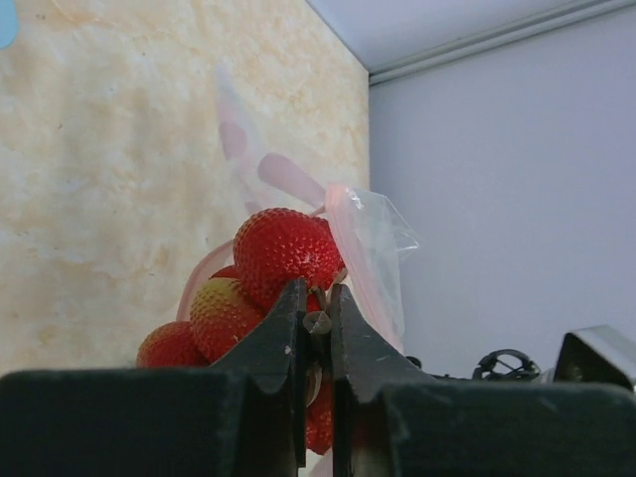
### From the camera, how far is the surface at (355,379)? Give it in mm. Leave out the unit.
71

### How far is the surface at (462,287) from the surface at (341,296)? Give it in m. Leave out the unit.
0.641

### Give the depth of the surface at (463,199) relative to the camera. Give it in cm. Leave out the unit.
74.3

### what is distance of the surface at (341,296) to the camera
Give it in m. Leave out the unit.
0.125

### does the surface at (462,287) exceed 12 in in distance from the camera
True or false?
True.

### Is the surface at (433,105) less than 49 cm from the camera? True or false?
False.

